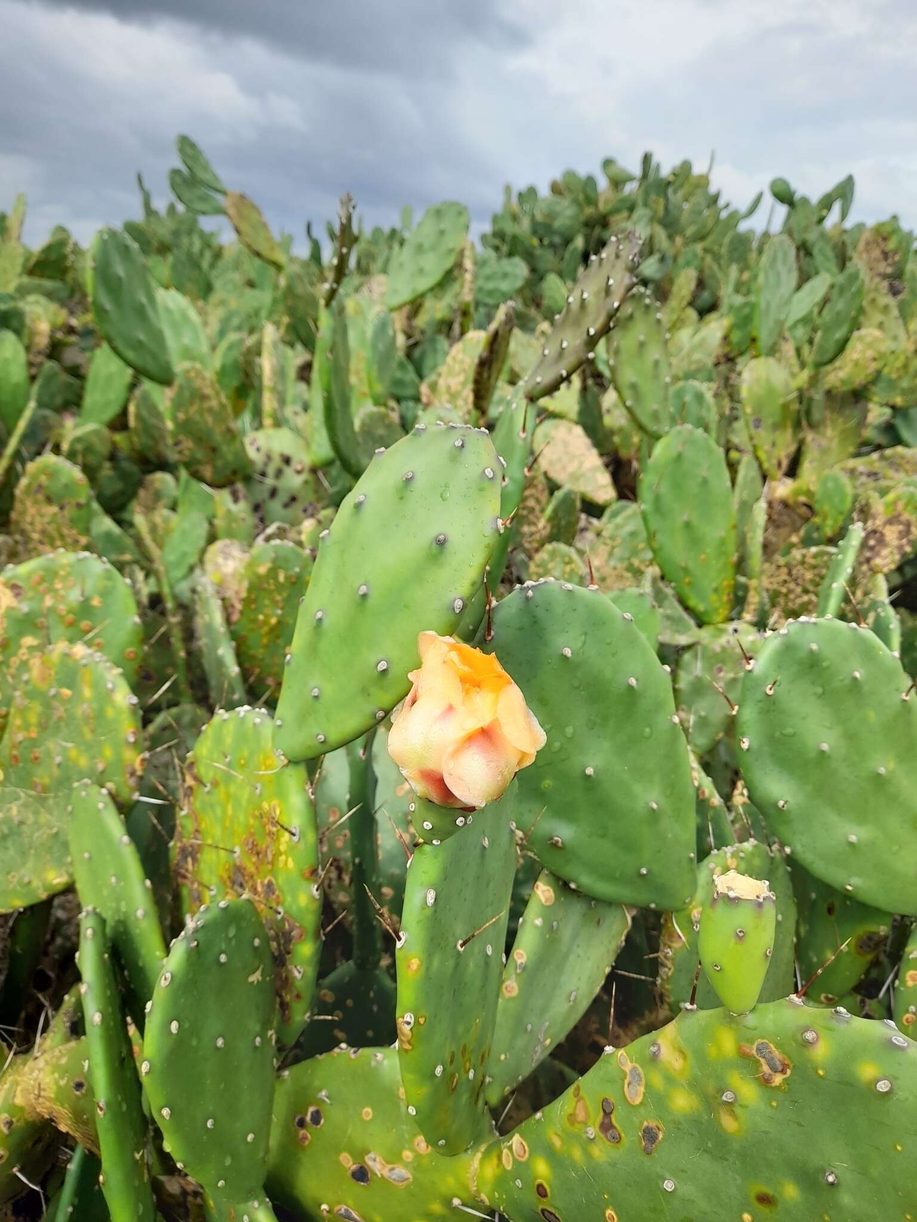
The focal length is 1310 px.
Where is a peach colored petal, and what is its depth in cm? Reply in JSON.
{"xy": [479, 767], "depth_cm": 49.4}
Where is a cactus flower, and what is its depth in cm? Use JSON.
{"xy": [461, 726], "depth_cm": 48.9}
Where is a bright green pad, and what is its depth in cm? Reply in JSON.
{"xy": [454, 974], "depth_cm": 66.7}
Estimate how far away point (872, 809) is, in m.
0.83
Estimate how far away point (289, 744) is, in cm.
77.0
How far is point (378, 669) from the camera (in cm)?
70.7
